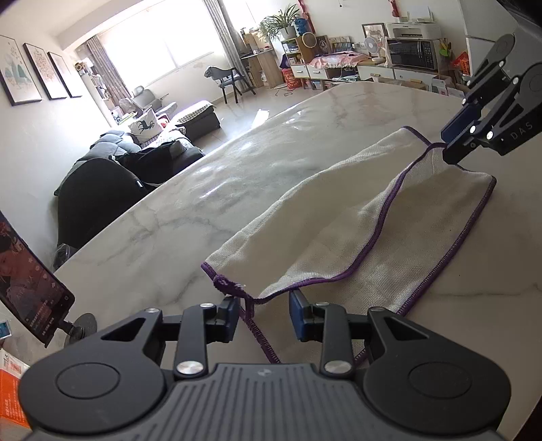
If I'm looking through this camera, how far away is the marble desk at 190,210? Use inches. It's about 14.1 inches away.
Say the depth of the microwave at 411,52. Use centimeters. 139.6 centimeters.
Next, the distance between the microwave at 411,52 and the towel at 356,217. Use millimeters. 2197 millimeters
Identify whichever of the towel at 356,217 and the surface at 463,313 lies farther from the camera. The towel at 356,217 is the farther one.
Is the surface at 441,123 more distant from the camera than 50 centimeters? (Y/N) N.
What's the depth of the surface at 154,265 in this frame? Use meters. Estimated at 0.299 meters.
